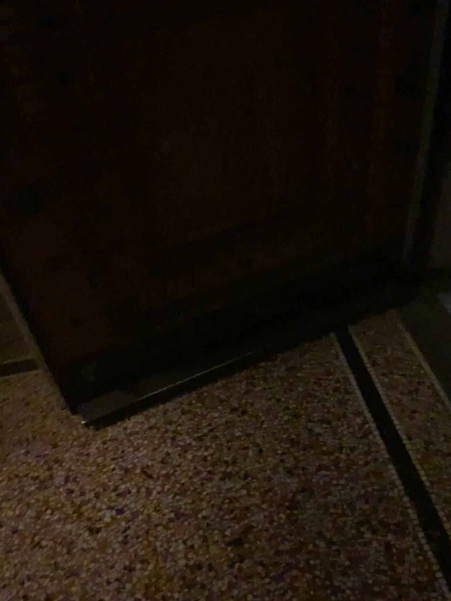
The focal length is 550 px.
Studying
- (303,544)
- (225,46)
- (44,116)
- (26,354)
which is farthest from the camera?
(26,354)

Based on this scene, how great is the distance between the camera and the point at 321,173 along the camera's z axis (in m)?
1.57

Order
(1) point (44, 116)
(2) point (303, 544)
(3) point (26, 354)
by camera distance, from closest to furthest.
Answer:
1. (1) point (44, 116)
2. (2) point (303, 544)
3. (3) point (26, 354)

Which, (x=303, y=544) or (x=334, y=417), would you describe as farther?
(x=334, y=417)

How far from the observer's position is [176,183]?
1393mm

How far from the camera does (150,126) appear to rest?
127cm

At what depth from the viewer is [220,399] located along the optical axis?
1.73m

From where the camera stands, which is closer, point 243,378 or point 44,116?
point 44,116

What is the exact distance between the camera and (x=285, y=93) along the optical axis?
1368mm

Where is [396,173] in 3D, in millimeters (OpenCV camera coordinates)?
(532, -394, 1695)

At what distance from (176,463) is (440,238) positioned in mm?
1240

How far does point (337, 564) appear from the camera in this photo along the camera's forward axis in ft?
4.35

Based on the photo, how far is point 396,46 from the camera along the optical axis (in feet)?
4.66

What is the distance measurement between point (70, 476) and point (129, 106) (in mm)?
1020

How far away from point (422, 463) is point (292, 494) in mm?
363

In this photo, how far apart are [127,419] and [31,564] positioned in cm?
46

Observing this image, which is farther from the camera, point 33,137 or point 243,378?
point 243,378

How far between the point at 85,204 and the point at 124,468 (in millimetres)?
758

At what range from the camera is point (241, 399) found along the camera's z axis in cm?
173

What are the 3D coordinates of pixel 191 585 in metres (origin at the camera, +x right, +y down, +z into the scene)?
(-0.08, 0.68, 1.33)

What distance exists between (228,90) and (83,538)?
1180mm

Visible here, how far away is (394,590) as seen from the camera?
1277mm

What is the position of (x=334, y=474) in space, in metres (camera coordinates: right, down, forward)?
(0.30, 0.47, 1.50)
